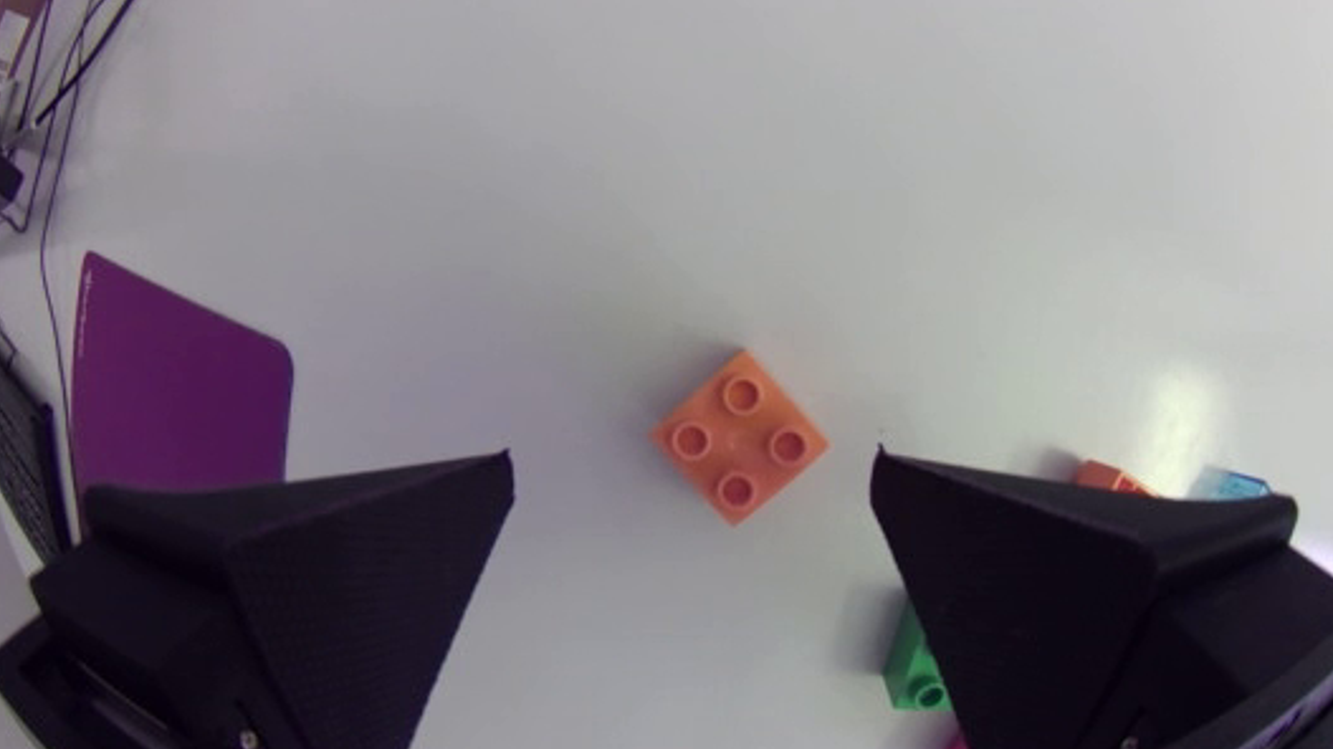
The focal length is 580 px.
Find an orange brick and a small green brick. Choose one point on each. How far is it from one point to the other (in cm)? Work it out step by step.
Orange brick: pixel (739, 436), depth ≈ 13.3 cm
Small green brick: pixel (919, 692), depth ≈ 11.9 cm
Difference in the image plane ≈ 8.6 cm
Depth difference = 13.3 - 11.9 = 1.4 cm
Distance = sqrt(difference in the image plane^2 + depth difference^2) = sqrt(8.6^2 + 1.4^2) = 8.7 cm
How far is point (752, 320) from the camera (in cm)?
15.3
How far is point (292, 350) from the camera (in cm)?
17.5
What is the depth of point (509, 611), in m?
0.159
